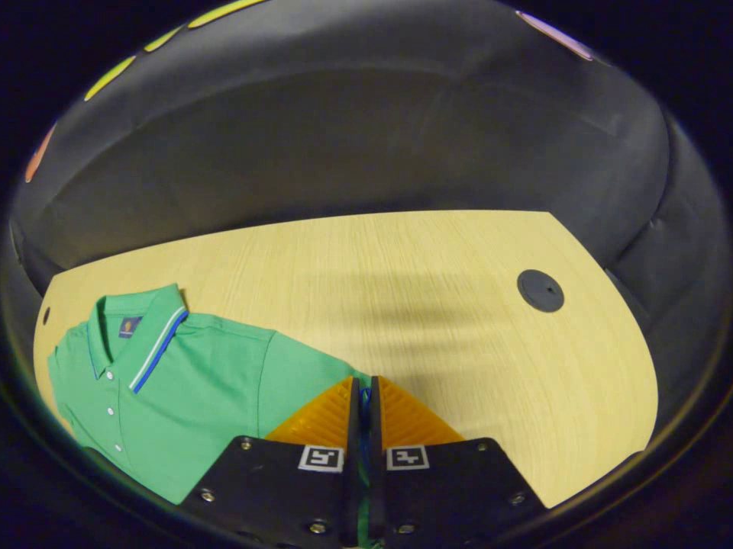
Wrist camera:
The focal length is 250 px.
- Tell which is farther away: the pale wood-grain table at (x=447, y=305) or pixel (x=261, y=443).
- The pale wood-grain table at (x=447, y=305)
